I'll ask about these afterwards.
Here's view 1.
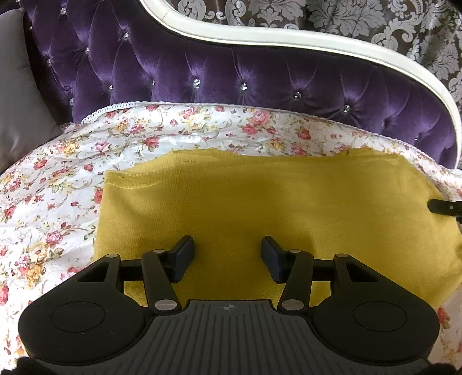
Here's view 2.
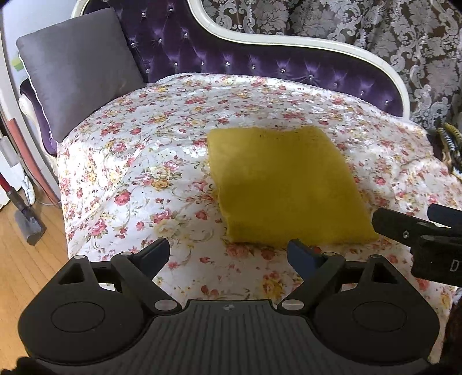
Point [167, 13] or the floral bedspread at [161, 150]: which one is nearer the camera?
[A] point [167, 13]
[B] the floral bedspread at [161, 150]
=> B
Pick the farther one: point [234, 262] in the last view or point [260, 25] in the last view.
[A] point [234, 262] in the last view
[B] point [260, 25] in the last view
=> B
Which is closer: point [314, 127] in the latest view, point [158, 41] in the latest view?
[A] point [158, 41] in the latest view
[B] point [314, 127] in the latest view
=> B
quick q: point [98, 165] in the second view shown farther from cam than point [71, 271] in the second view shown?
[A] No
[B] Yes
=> B
